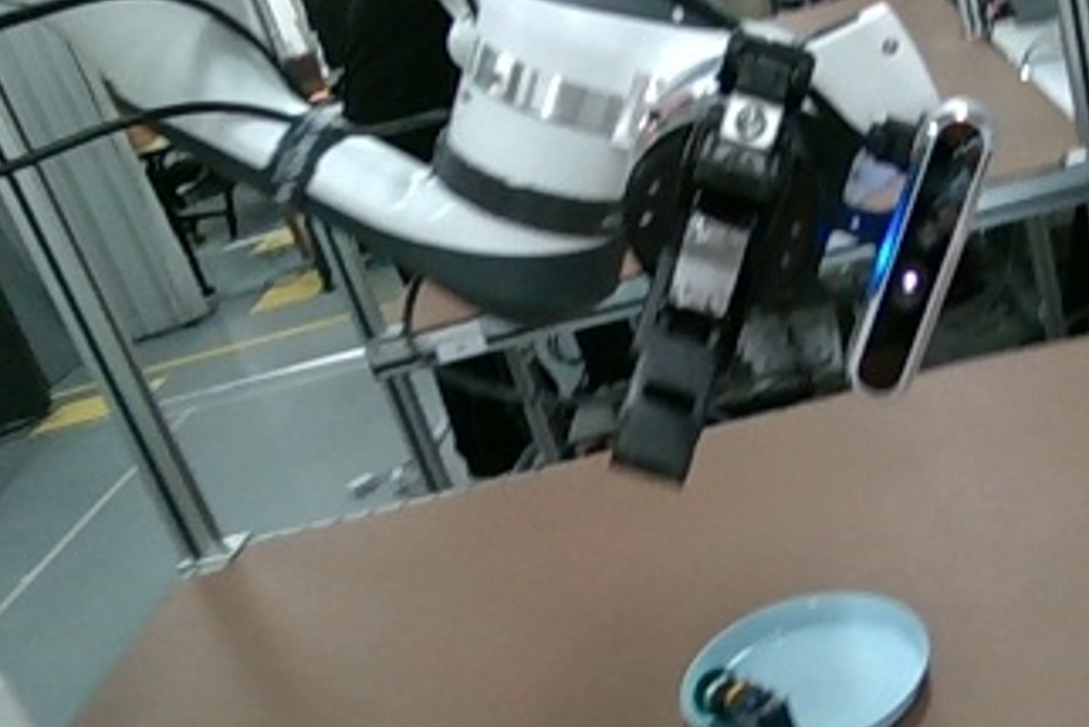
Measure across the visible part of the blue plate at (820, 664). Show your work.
Real size ≈ 17.9 cm
Opposite edges: (684, 681), (924, 681)
Size in pixels = 924 - 684 = 240 px
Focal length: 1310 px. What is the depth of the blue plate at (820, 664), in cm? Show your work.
Distance from the camera = focal length × real size / size in pixels = 1310 × 17.9 / 240 = 97.7 cm
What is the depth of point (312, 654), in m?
1.22
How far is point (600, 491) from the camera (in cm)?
136.9
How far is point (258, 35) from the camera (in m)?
0.57
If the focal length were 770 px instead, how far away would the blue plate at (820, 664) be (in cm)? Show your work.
Distance from the camera = focal length × real size / size in pixels = 770 × 17.9 / 240 = 57.4 cm
